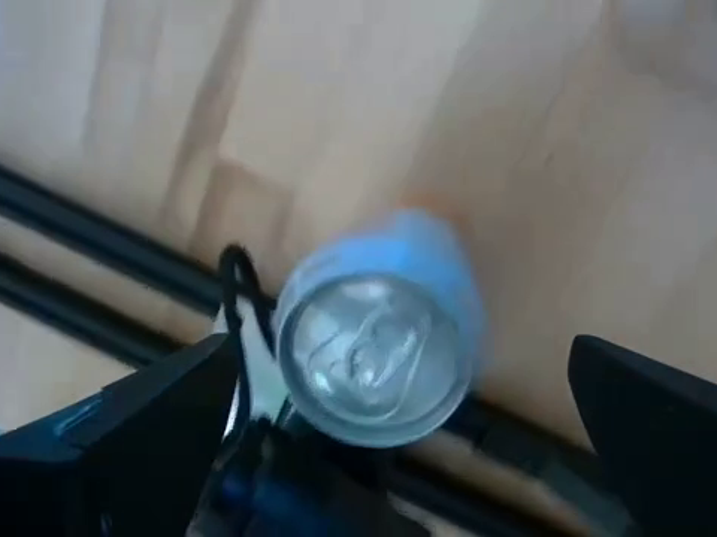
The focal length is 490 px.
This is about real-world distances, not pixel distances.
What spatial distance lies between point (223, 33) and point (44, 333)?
0.701 feet

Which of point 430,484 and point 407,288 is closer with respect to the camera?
point 407,288

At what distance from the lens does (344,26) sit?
225mm

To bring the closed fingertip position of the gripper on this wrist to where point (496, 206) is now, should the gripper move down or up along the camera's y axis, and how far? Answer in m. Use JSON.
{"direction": "up", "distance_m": 0.050}

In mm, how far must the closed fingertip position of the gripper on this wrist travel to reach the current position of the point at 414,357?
28

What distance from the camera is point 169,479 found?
0.08 meters

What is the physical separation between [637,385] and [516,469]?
202 millimetres

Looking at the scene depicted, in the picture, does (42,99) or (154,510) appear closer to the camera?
(154,510)

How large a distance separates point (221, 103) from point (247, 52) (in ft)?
0.09

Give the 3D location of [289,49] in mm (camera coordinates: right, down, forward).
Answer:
(-33, -105, 231)

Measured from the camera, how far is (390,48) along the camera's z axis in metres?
0.22

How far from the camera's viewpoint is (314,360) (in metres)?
0.14

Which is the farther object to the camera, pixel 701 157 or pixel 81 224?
pixel 81 224

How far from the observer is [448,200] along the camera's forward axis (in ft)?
0.78

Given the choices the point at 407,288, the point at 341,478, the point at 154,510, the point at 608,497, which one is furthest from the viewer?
the point at 608,497

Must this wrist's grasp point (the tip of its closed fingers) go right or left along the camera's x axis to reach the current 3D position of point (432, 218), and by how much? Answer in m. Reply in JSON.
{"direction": "right", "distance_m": 0.030}

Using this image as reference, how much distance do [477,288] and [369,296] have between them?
12.8 cm

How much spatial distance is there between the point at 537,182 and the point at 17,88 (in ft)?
0.92

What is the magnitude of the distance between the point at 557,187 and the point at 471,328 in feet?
0.41

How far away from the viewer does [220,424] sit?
9.7 cm

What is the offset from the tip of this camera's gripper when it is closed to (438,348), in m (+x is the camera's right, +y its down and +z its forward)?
(0.015, 0.002, 0.025)

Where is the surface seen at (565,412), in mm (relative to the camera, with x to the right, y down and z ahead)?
(110, 76, 258)

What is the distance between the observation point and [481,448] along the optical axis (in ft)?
0.85

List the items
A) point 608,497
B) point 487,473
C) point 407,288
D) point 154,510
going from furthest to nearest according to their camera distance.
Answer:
point 487,473 → point 608,497 → point 407,288 → point 154,510

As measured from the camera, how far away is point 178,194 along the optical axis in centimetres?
26.1

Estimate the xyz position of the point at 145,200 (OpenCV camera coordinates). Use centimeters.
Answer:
(-11.8, -3.8, 26.5)

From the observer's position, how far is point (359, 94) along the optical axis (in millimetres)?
232
